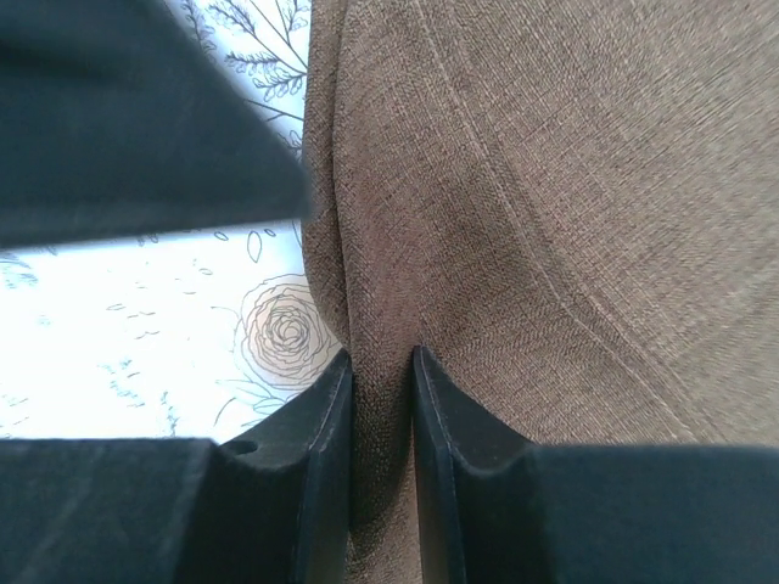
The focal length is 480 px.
Query: The brown cloth napkin @ (548, 173), left or right of the fingertips, and how much in cm? Number only. Use signs: + is right.
Result: 4.7
Query: Distance from the jaw tips to the brown cloth napkin @ (548, 173) along the approach axis in cm? Number only.
Result: 3.4
